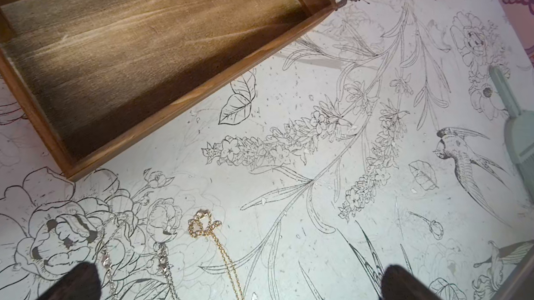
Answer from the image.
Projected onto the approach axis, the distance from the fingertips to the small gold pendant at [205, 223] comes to 0.120 meters.
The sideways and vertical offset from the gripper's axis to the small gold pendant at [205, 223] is 0.031 meters to the left and 0.101 meters down.
